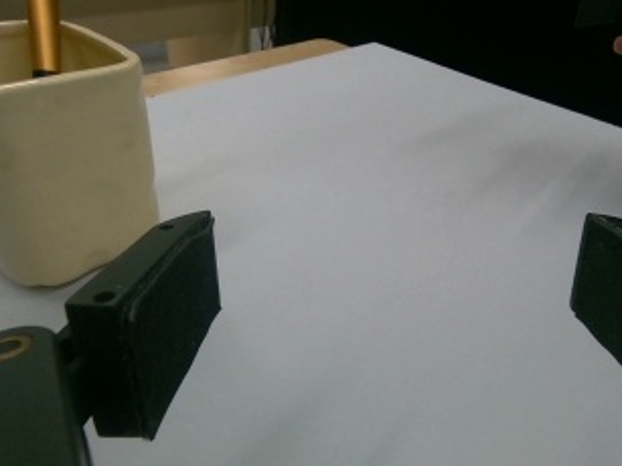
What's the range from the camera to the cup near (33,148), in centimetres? Approximately 19.5 centimetres.
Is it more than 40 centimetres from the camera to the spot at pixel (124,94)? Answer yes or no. No.
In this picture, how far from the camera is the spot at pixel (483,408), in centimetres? About 21.1 centimetres from the camera.
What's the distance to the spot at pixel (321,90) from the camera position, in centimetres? Approximately 51.1 centimetres.
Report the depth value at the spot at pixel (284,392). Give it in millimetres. The camera is 211 millimetres from the spot at pixel (284,392).
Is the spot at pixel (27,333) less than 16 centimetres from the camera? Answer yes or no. Yes.
